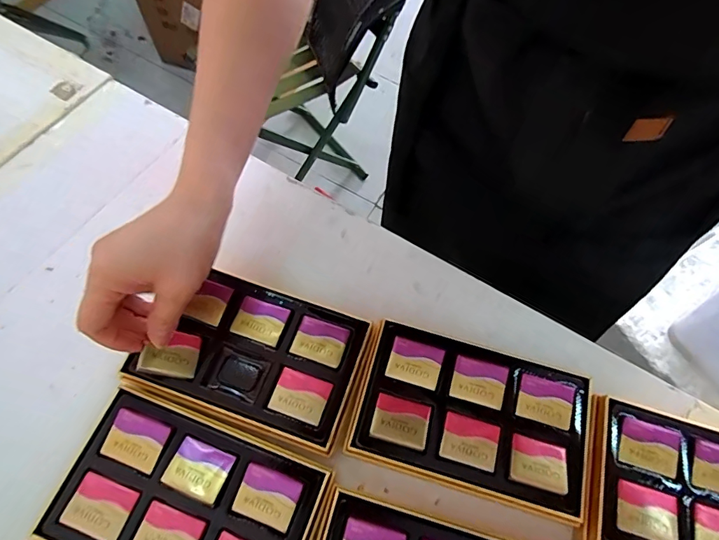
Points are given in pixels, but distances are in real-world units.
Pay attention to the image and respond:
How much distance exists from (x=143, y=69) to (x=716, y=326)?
1.819 m

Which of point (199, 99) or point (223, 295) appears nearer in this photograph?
point (199, 99)

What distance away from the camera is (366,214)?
1.353 m

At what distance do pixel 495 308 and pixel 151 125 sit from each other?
38.9 cm

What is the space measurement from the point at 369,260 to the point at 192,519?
0.239 m

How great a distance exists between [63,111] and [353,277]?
0.359 meters

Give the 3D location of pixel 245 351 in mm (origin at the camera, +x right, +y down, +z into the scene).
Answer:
(-87, 63, 349)

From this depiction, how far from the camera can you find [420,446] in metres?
0.315

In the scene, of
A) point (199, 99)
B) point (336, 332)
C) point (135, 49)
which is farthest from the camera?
point (135, 49)

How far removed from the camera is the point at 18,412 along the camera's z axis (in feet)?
1.149

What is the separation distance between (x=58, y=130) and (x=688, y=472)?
62.7 cm

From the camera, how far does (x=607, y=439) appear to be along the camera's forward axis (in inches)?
12.80

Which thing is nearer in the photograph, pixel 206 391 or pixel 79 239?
pixel 206 391

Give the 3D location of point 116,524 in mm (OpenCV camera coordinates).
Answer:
(-155, 162, 290)

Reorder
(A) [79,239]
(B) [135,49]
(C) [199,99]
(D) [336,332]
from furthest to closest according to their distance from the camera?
(B) [135,49] > (A) [79,239] > (D) [336,332] > (C) [199,99]

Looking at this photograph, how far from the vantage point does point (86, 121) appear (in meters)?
0.475

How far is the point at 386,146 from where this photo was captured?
54.90 inches

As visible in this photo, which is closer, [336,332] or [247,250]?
[336,332]

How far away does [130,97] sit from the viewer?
1.604 feet

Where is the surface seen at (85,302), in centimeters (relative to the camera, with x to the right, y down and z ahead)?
(-17.3, 2.0, 28.7)

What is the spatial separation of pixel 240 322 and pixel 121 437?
0.109 m

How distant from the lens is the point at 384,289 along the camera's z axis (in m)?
0.402

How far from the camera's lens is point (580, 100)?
1.083 ft
